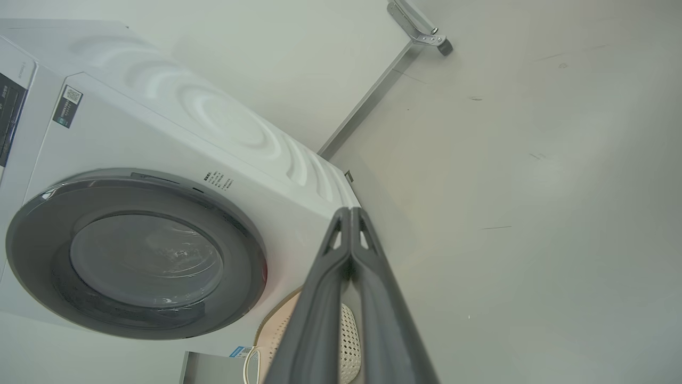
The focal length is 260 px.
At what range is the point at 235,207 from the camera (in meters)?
0.441

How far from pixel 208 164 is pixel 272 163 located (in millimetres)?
127

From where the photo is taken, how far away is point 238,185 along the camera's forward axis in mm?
429

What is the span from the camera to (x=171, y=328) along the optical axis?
0.528 m

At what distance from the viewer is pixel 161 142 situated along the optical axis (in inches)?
14.60

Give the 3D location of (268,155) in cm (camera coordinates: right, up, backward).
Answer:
(-13.7, 6.9, -51.9)

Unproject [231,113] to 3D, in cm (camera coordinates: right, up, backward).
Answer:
(-21.6, 15.6, -53.1)

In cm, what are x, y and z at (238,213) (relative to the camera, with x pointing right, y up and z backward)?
(-16.8, -3.9, -44.5)

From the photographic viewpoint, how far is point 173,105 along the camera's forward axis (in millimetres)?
418

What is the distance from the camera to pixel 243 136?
0.504 m

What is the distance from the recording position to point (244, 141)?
0.493m

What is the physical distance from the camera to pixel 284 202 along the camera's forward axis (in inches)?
18.44

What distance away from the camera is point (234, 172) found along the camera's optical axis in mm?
420
